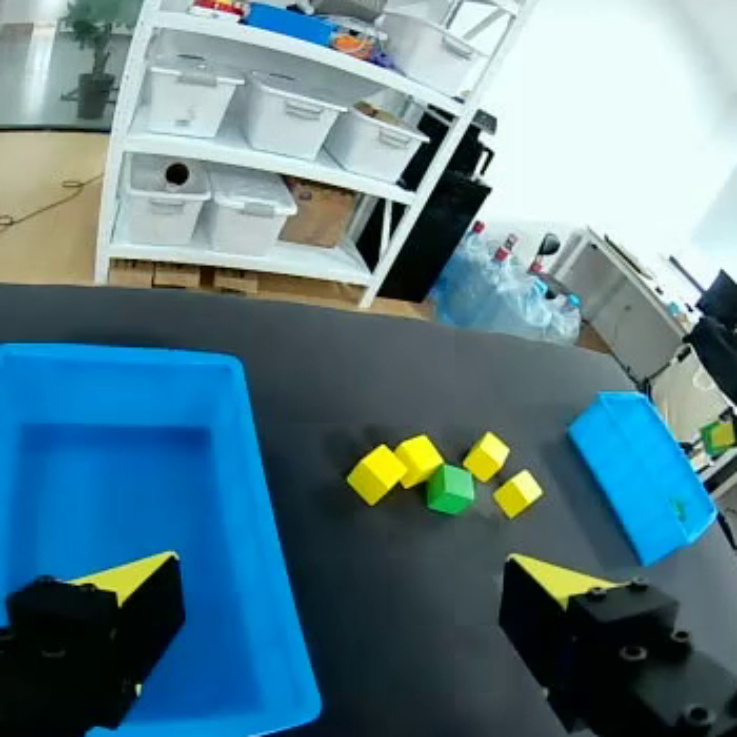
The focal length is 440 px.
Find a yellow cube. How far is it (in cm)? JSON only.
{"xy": [377, 472], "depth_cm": 33.1}
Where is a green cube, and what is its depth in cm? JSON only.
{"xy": [449, 485], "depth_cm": 35.4}
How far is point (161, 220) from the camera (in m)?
1.312
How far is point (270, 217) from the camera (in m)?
1.445
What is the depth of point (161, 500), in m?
0.274
